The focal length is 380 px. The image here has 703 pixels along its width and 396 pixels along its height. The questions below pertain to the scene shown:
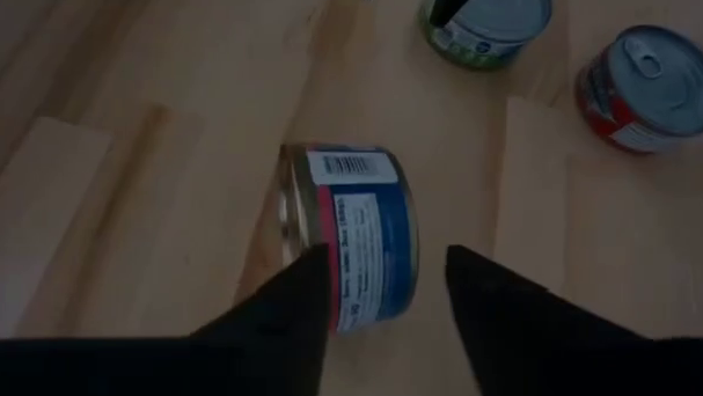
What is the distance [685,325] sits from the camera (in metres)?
0.23

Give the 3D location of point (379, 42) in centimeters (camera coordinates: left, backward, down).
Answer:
(-2.0, -26.5, -11.0)

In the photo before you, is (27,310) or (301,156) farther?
(27,310)

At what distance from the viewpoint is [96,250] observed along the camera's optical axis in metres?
0.20

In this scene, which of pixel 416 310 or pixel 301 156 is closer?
pixel 301 156

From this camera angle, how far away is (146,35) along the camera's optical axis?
0.24 metres

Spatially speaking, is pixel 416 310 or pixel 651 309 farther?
pixel 651 309

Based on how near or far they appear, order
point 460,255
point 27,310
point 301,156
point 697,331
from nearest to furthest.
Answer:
point 460,255
point 301,156
point 27,310
point 697,331

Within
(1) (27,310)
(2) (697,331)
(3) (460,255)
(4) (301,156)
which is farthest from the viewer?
(2) (697,331)

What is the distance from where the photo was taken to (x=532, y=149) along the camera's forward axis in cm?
25.6

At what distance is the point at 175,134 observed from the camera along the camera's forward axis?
0.730 feet

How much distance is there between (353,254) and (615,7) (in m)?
0.34

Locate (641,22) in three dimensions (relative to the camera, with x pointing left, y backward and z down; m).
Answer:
(-0.246, -0.311, -0.149)

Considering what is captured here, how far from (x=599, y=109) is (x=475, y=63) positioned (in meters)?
0.09

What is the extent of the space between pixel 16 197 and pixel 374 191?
0.20 metres

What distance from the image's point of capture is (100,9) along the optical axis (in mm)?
241

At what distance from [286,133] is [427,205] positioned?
0.322ft

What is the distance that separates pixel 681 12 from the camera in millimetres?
323

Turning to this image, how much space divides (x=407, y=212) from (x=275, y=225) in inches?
3.96

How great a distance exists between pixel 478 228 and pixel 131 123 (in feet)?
0.71

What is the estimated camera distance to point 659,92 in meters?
0.25

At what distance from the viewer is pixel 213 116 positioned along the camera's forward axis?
0.753ft

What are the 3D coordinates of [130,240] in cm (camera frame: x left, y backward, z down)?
(11.8, -20.1, 2.3)
